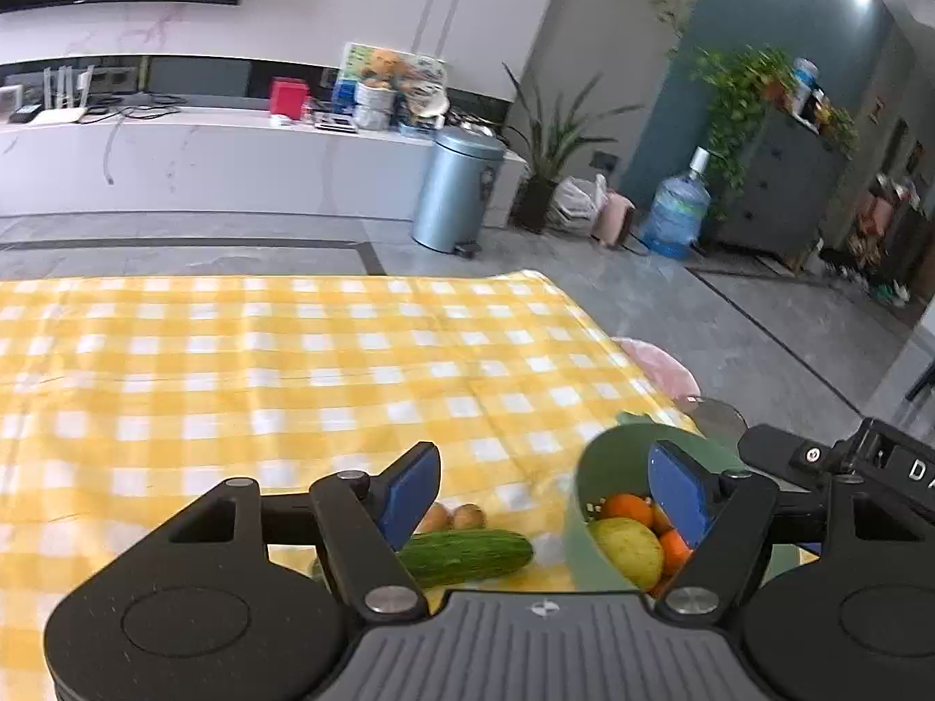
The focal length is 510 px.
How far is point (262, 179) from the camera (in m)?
1.434
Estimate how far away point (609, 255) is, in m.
2.241
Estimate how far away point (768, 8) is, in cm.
225.2
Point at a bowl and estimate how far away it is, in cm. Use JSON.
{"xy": [611, 464], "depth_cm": 40.4}
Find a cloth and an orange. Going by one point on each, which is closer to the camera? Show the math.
Cloth: at (136, 392), depth ≈ 33.3 cm
Orange: at (619, 504), depth ≈ 38.6 cm
Comparison: 33.3 < 38.6
Closer to the camera: cloth
